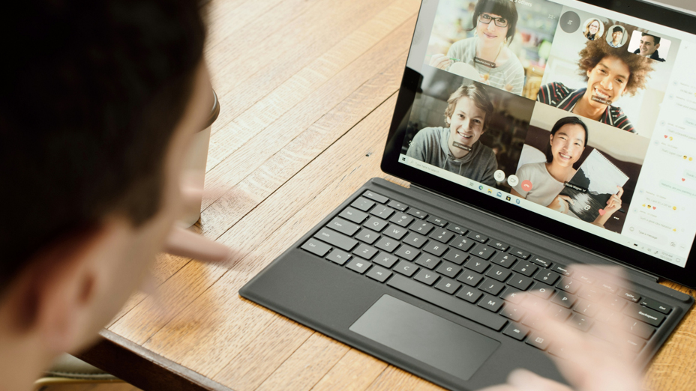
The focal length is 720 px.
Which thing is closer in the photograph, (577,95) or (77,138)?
(77,138)

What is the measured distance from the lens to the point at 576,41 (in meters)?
0.88

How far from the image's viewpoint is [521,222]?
93 centimetres

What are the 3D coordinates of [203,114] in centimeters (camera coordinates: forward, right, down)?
(38, -8, -4)

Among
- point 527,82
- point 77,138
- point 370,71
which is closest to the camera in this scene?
point 77,138

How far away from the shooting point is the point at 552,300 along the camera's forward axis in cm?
83

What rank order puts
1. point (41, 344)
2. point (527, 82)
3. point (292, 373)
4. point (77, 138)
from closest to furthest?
point (77, 138)
point (41, 344)
point (292, 373)
point (527, 82)

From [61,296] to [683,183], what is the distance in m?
0.73

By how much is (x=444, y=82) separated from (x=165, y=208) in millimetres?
640

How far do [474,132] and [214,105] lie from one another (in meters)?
0.33

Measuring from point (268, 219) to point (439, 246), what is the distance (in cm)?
23

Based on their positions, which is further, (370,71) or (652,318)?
(370,71)

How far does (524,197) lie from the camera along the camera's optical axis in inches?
36.3

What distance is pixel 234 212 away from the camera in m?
0.96

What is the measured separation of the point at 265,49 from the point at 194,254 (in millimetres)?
809

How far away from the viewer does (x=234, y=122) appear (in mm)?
1129

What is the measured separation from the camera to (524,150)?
91 centimetres

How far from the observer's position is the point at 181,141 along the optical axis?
36 centimetres

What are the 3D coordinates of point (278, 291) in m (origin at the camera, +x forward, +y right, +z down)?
(0.84, -0.08, 0.11)

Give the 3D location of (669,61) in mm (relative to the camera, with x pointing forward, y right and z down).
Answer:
(829, 369, -155)

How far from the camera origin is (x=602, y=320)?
2.60 feet

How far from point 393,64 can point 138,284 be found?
942mm

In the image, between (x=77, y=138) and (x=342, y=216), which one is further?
(x=342, y=216)
